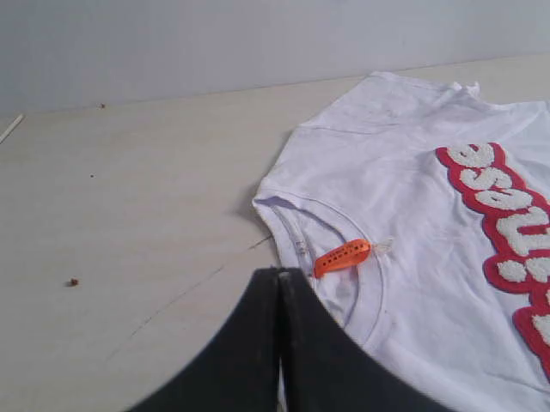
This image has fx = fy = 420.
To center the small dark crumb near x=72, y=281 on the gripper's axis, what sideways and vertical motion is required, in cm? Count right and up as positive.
-17.4, -13.1
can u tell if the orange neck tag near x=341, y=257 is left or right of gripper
right
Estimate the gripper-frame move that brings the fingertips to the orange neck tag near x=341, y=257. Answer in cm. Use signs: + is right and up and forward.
5.3, -10.1, 19.9
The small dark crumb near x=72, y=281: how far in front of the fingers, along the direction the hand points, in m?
0.213
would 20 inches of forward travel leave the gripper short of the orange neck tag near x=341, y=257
No.
